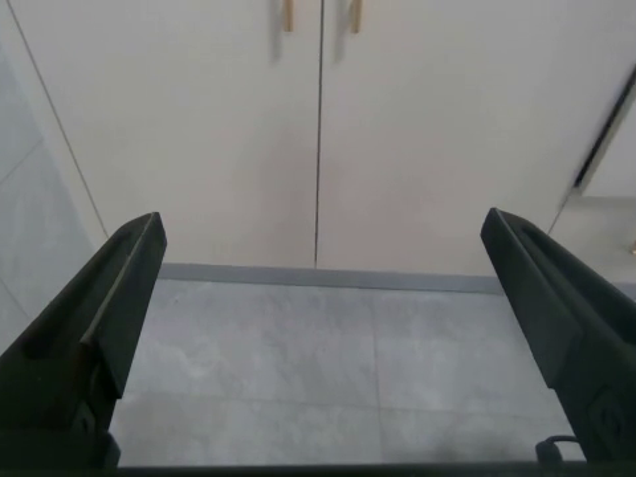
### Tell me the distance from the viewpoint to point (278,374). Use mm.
833 millimetres

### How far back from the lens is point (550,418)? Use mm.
794 millimetres

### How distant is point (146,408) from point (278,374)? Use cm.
25.4 centimetres

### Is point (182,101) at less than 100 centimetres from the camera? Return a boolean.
true

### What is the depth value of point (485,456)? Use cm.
73.8 centimetres

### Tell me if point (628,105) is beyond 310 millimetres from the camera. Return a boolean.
true

